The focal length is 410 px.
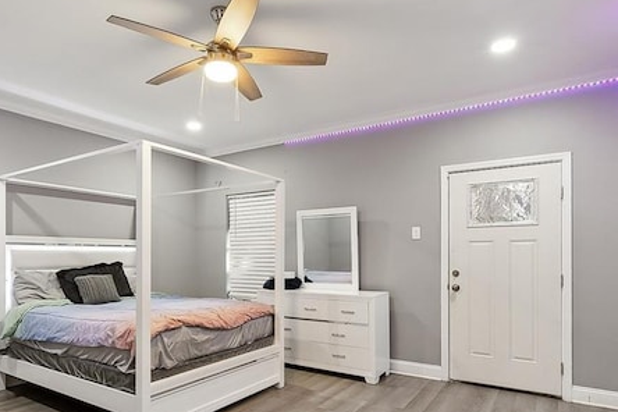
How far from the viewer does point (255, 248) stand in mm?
5077

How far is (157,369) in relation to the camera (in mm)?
2495

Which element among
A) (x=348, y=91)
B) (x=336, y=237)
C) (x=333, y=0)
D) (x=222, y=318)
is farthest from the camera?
(x=336, y=237)

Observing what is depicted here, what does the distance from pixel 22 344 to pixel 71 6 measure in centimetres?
258

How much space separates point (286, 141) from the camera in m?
5.01

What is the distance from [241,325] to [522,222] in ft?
8.36

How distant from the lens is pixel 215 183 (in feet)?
18.2

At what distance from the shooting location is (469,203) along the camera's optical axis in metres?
3.92

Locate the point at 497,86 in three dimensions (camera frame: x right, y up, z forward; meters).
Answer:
(1.58, 0.99, 3.70)

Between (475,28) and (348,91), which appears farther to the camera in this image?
(348,91)

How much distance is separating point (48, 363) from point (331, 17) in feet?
10.4

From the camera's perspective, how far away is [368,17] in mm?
2612

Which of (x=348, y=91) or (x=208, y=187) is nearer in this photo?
(x=348, y=91)

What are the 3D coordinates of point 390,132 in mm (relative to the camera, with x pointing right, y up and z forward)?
(824, 738, 4395)

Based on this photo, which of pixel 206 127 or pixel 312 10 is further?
pixel 206 127

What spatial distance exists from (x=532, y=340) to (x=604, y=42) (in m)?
2.29

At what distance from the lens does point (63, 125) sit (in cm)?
414

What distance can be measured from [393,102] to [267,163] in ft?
5.76

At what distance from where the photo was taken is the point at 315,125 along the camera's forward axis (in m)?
4.66

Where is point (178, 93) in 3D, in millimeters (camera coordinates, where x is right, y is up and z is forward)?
(-1178, 995, 3732)

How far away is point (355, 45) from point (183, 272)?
3667 mm

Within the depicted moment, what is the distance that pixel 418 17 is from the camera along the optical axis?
2.63 metres

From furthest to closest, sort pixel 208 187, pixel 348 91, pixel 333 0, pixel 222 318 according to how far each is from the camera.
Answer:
pixel 208 187 → pixel 348 91 → pixel 222 318 → pixel 333 0
